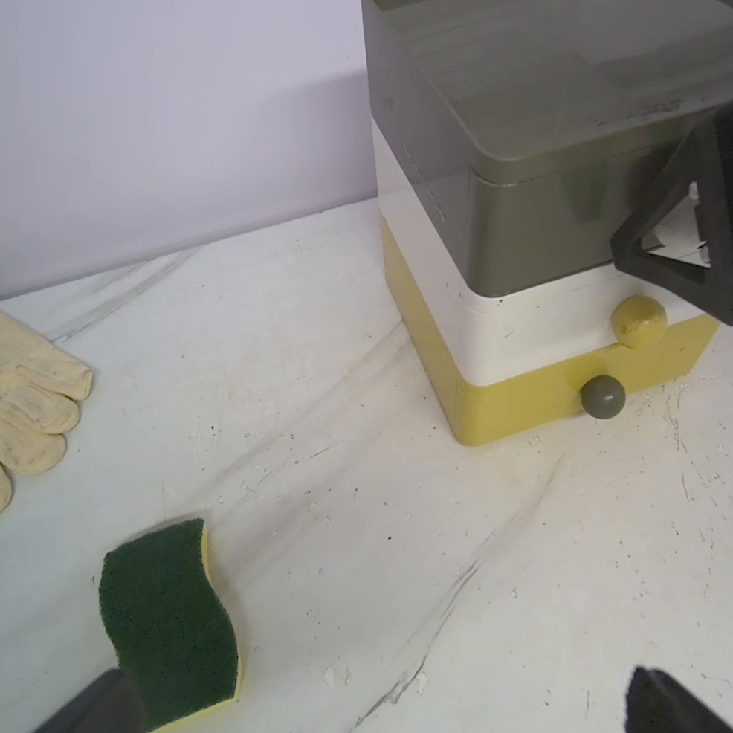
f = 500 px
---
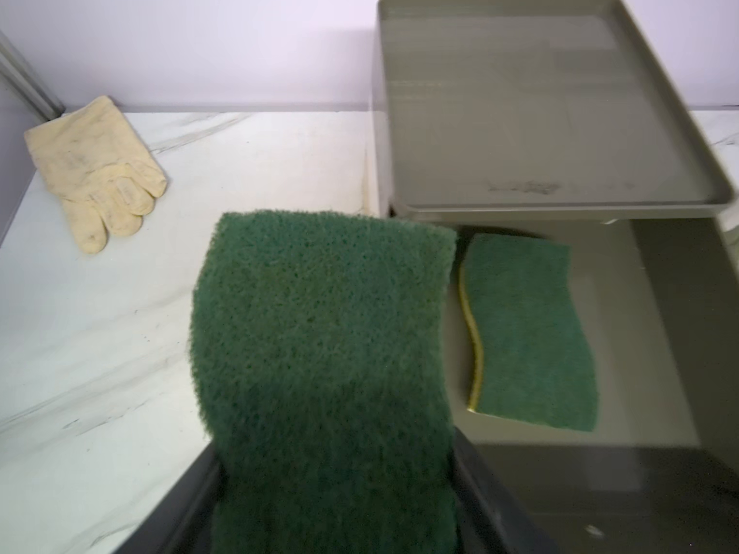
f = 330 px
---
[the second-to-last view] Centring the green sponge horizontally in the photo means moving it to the right.
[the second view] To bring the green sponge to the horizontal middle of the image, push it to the left.
